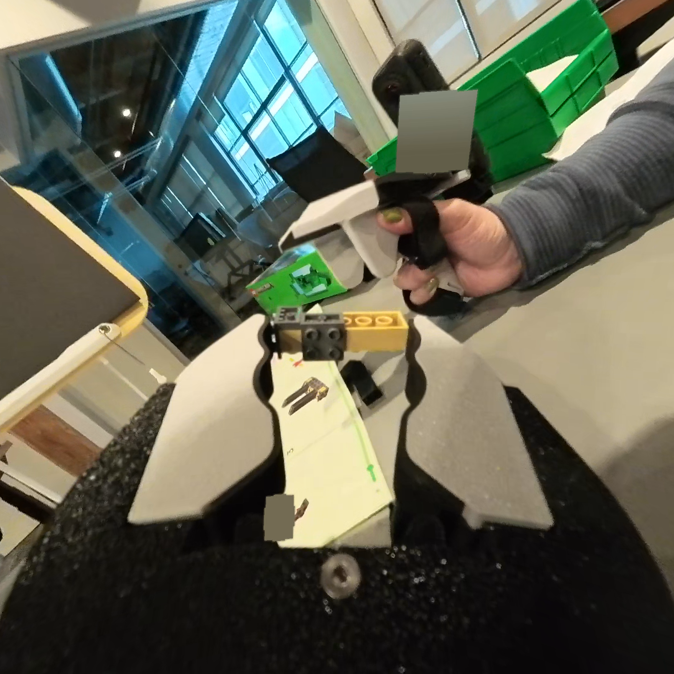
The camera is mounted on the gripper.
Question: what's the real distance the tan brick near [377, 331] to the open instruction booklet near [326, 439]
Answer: 0.159 m

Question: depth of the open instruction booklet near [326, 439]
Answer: 0.260 m

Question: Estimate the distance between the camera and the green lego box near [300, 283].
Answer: 0.569 m

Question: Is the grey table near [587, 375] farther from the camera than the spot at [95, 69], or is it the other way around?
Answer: the spot at [95, 69]

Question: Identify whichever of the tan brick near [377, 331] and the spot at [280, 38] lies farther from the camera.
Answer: the spot at [280, 38]

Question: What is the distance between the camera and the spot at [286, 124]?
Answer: 4.989 m

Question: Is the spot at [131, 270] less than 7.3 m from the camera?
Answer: yep

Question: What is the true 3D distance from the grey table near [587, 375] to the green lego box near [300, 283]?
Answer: 0.452 m

